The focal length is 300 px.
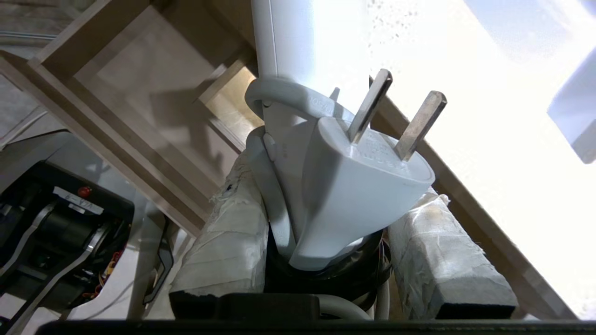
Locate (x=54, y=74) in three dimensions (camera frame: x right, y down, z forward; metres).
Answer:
(-0.526, -0.204, 0.641)

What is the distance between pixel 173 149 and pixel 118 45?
260mm

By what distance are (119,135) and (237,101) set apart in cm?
27.4

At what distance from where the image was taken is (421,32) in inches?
11.05

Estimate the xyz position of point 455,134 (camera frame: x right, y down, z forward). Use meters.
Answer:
(0.159, -0.035, 0.303)

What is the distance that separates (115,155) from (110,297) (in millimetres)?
447

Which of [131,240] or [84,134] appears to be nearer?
[84,134]

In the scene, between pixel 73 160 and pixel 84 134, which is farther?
pixel 73 160

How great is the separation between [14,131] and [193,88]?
0.63m

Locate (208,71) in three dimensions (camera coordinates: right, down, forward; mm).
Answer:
(-216, -233, 720)

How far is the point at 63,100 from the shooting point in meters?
0.61

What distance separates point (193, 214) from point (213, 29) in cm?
44.0

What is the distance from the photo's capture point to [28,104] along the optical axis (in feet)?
2.73

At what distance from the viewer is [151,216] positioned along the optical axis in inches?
31.89

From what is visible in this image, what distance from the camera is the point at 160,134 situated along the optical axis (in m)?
0.71

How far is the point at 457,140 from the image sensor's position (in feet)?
1.00

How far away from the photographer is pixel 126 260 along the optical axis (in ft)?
2.70

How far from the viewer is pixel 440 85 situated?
0.29 m

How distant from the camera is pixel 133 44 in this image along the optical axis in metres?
0.68

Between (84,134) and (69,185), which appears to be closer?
(84,134)

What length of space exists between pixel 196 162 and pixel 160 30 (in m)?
0.31
